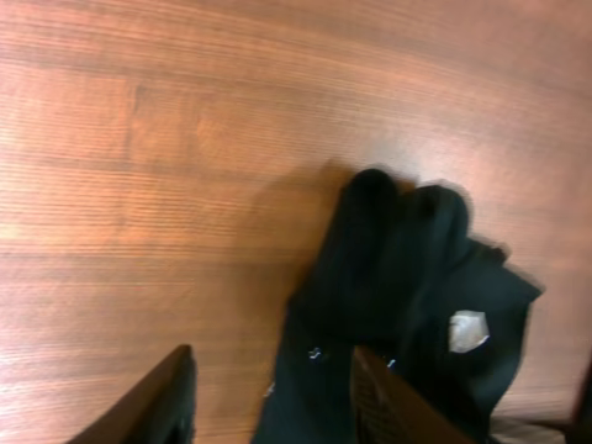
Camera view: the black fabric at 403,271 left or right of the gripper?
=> right
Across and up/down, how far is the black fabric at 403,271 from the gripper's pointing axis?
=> 3.6 inches right / 3.4 inches down
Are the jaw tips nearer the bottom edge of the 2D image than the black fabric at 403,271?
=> yes
